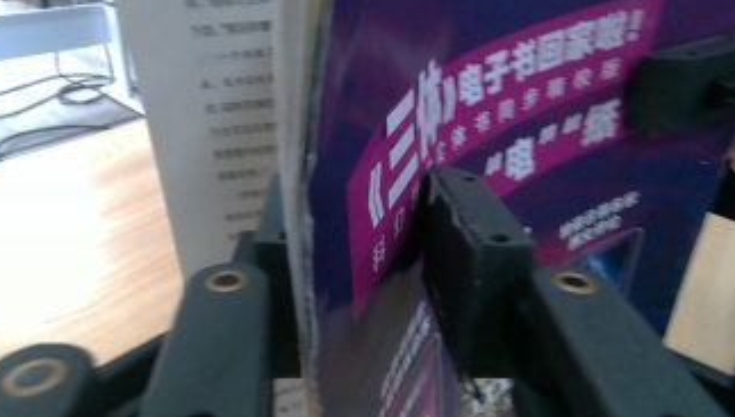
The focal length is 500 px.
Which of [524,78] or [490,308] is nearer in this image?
[490,308]

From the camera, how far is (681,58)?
13.8 cm

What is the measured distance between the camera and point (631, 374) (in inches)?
2.18

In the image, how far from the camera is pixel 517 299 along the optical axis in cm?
7.8

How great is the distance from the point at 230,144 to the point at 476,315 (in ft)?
0.30

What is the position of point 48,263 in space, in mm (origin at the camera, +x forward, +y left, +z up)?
(321, 216, -37)

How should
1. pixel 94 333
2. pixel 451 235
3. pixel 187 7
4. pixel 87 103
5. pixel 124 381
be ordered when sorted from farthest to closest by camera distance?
pixel 87 103 > pixel 94 333 > pixel 187 7 > pixel 451 235 > pixel 124 381

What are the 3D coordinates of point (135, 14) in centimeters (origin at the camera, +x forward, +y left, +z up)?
(12.1, 5.8, 4.8)

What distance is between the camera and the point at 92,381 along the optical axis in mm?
58

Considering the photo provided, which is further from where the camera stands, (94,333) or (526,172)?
(94,333)

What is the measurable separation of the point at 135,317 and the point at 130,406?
0.842ft

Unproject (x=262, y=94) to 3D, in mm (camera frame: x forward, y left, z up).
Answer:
(139, 30, 32)

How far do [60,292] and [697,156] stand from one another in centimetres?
33.9

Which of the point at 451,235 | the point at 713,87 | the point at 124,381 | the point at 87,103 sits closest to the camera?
the point at 124,381

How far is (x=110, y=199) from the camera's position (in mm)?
389

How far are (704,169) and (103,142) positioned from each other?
474 mm

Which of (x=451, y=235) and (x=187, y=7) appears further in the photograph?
(x=187, y=7)

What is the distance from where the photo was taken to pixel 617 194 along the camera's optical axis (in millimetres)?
163

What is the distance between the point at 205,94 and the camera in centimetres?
13.5

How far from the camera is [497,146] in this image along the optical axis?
0.14m

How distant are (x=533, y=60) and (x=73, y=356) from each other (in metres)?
0.12

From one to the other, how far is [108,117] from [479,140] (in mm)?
2020

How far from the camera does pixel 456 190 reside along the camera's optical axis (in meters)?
0.09
